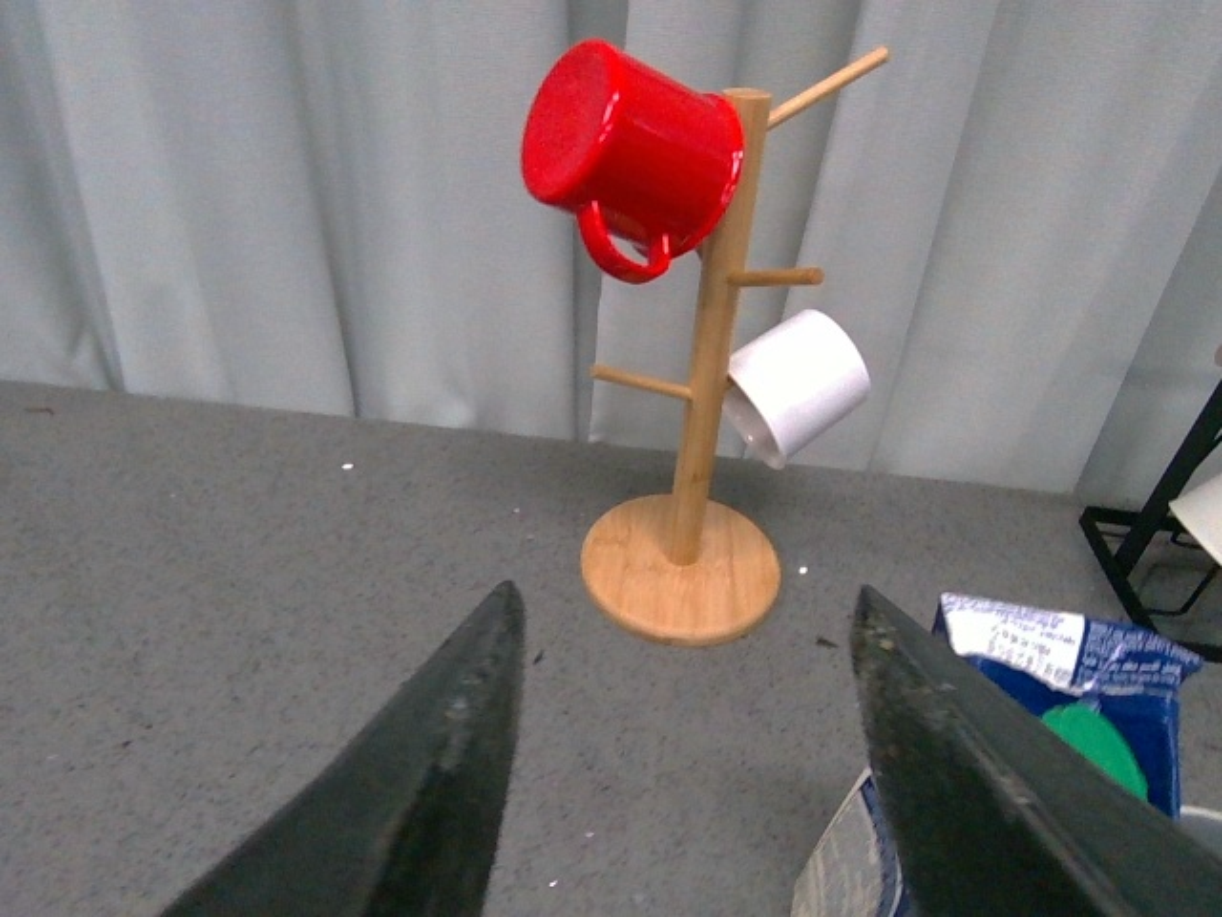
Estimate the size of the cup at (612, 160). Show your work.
True size ≈ 9.0 cm
Endpoints: (528, 121), (722, 211)
Apparent size = √((722 - 528)² + (211 - 121)²) = 214 px
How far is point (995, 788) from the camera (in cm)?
6.8
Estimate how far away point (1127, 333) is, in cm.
52.1
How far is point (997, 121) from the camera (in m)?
0.458
